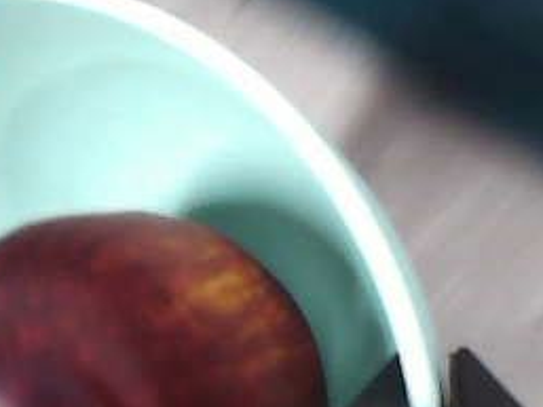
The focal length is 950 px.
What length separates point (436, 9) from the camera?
235 mm

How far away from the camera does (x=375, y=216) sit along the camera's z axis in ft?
0.350

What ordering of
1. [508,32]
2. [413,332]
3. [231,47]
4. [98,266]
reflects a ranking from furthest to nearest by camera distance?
1. [231,47]
2. [508,32]
3. [98,266]
4. [413,332]

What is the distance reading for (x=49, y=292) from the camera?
0.123 m

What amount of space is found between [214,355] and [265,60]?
0.464 feet

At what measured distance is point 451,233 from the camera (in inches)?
9.01

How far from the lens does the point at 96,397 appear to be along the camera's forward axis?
0.118 m

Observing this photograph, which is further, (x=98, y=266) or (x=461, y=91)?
(x=461, y=91)

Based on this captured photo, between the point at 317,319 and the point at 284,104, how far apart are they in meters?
0.060

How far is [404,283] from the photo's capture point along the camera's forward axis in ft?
0.339

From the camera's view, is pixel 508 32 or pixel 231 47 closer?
pixel 508 32

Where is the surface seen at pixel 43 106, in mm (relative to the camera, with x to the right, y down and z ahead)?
(-34, -15, 153)

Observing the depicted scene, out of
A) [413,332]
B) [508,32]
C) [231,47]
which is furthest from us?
[231,47]

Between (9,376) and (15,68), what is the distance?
1.88 inches

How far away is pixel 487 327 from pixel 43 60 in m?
0.126

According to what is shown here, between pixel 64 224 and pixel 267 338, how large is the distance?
0.102 feet

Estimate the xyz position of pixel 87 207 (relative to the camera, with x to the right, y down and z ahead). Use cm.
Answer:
(-3.1, 0.1, 16.9)

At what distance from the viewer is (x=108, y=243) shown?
0.129 metres

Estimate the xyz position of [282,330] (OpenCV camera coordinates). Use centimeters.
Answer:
(0.2, 1.8, 13.8)

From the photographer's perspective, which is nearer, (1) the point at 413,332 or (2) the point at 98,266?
(1) the point at 413,332

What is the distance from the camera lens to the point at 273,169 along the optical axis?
5.77 inches

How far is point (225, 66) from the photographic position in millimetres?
108

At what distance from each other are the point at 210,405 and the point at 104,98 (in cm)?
5.2
